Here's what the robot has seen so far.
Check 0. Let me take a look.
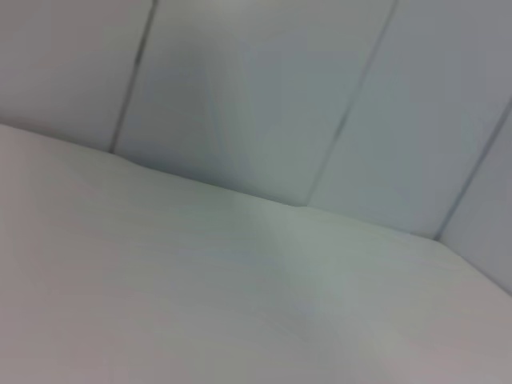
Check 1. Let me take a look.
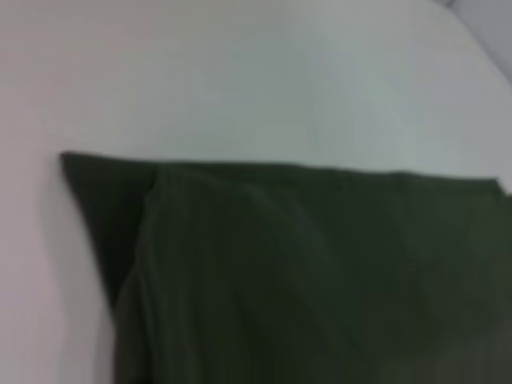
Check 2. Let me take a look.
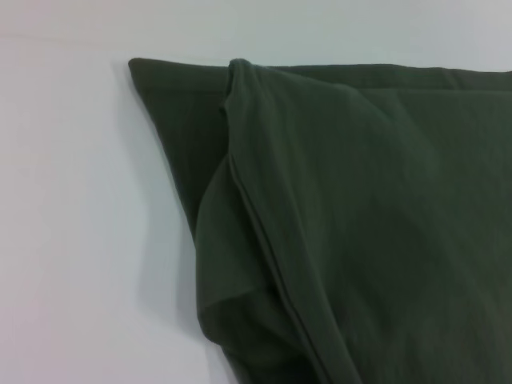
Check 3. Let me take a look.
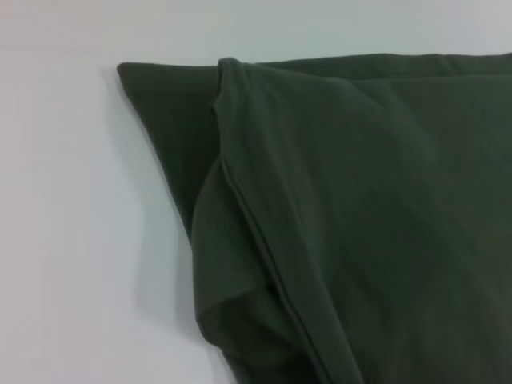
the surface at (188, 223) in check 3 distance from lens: 0.24 m
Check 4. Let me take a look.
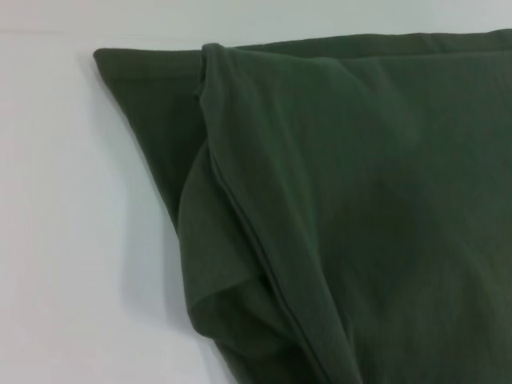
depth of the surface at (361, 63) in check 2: 0.35 m
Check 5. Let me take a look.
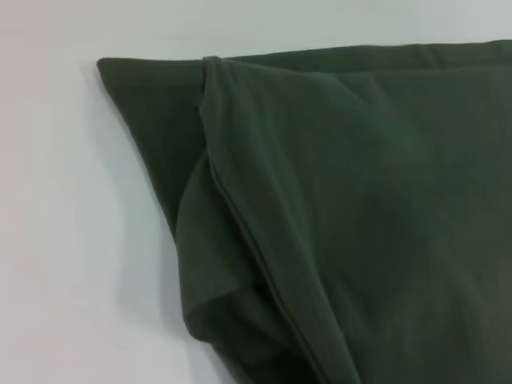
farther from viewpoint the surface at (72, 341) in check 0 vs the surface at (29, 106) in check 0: the surface at (29, 106) in check 0
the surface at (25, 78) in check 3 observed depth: 0.25 m
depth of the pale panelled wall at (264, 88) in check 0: 0.81 m
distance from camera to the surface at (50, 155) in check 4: 0.23 m
